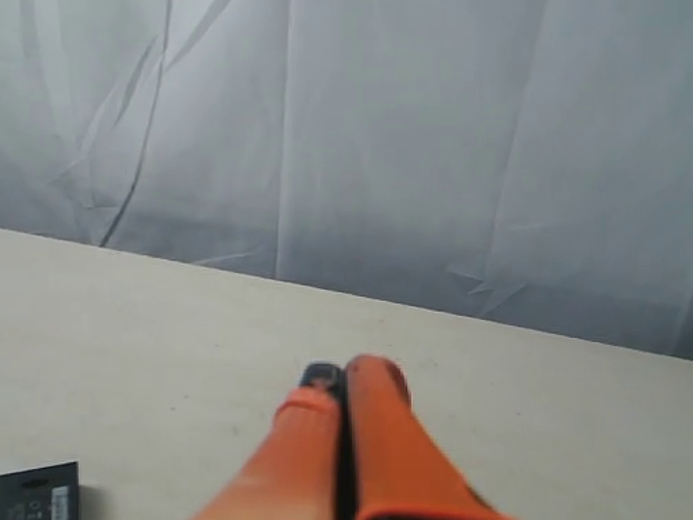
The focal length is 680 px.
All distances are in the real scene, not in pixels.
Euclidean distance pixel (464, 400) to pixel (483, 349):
3.3 inches
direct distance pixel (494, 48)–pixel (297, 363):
14.3 inches
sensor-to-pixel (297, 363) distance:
25.2 inches
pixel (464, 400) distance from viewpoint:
24.4 inches
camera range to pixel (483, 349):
27.1 inches
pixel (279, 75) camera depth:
29.1 inches
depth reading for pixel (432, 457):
3.4 inches
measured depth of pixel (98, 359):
24.2 inches
